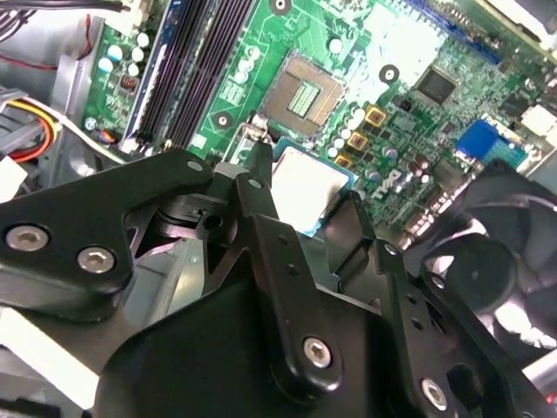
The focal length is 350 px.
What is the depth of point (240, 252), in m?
0.090
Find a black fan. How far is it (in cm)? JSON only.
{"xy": [492, 246], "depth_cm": 16.2}
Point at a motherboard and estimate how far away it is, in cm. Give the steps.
Location: (406, 93)
Edge pixels: (241, 33), (535, 164)
Size in pixels = sqrt((535 - 241)^2 + (164 - 33)^2) = 322 px
Real size ≈ 18.6 cm
Depth = focal length * real size / size in pixels = 350 * 18.6 / 322 = 20.2 cm
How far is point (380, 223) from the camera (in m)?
0.265
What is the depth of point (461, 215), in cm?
19.1
